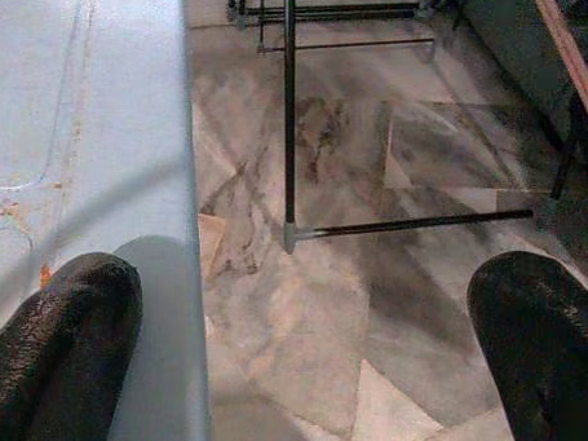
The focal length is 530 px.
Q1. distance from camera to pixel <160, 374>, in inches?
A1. It's roughly 3.8 inches from the lens.

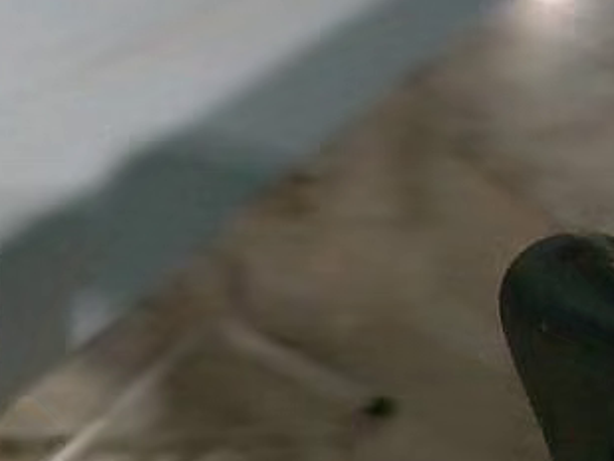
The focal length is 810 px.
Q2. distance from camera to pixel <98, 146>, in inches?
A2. It's roughly 6.9 inches from the lens.

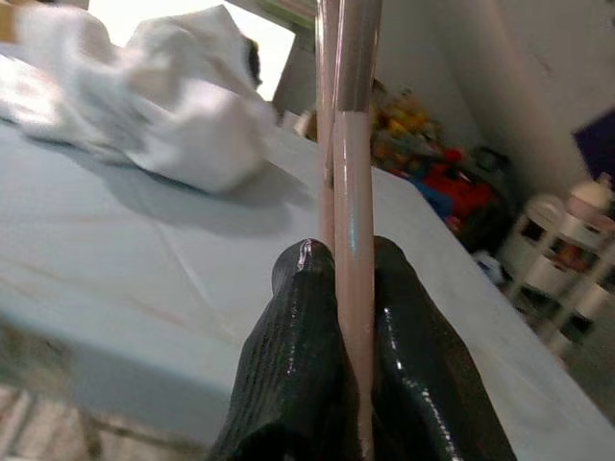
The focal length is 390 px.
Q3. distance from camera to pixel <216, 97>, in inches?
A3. It's roughly 12.4 inches from the lens.

